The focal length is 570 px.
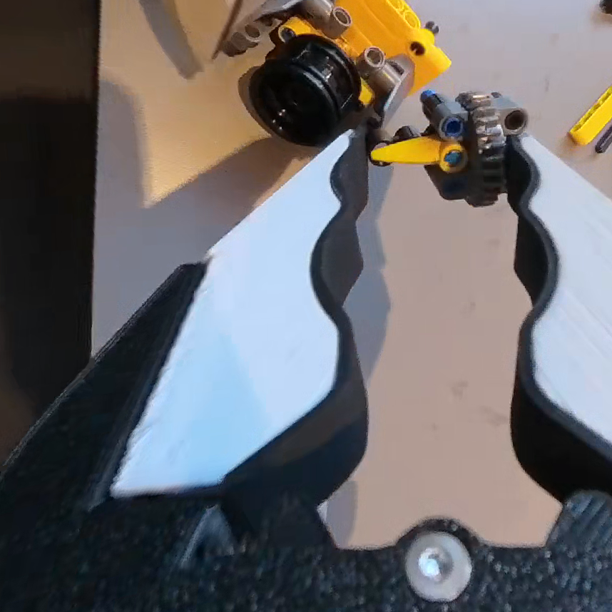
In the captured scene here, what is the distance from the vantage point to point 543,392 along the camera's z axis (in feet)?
0.23

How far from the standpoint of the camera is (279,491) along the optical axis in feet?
0.24

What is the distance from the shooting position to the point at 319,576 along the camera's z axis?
0.06 metres

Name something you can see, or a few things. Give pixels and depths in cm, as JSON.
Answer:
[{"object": "assembly", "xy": [343, 41], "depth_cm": 18.5}]

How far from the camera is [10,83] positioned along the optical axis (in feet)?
0.86

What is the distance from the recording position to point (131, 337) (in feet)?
0.29

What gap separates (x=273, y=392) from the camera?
78mm

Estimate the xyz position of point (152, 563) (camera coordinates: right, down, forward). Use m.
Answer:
(-0.013, 0.023, 0.066)

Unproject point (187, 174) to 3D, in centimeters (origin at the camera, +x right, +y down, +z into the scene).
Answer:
(-3.6, -4.5, 19.7)

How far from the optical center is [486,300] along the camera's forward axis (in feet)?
0.76

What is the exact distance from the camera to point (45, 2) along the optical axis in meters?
0.26
